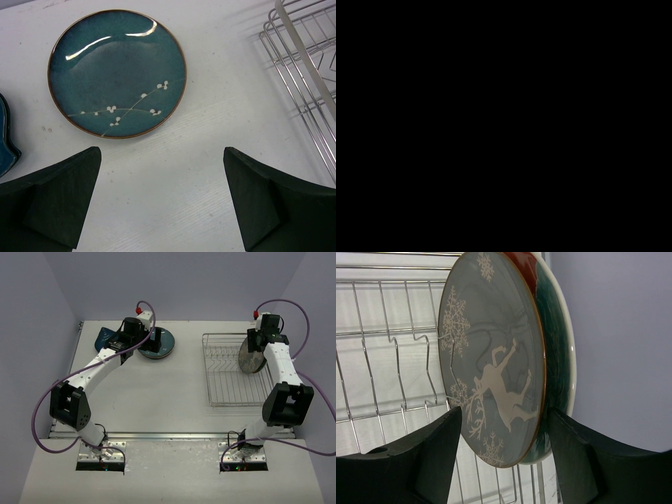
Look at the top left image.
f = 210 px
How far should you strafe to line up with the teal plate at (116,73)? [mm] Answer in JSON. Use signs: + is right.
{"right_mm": -86}
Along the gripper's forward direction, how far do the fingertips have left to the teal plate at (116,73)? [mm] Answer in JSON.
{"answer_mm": 218}
